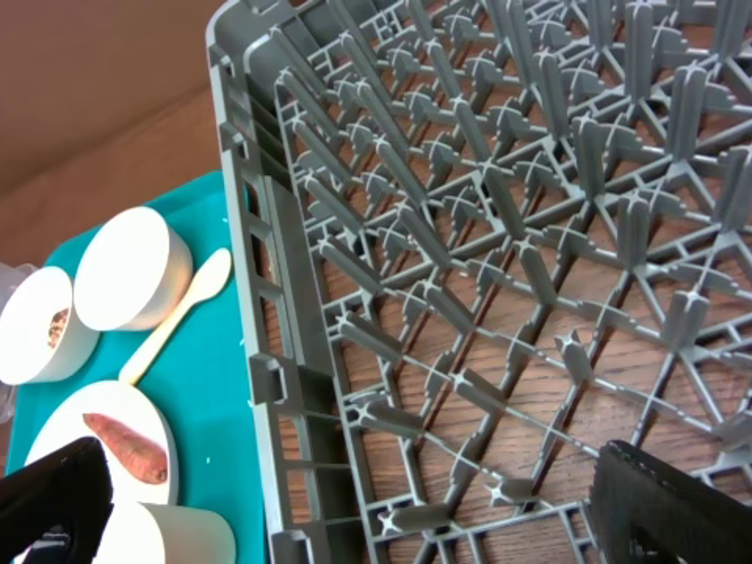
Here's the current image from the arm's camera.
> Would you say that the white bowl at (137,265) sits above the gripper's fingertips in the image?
Yes.
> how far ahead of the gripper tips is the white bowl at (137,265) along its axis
About 13.7in along the axis.
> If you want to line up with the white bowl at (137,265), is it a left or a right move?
Hmm, left.
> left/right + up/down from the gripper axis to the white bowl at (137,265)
You'd move 7.6in left and 4.2in down.
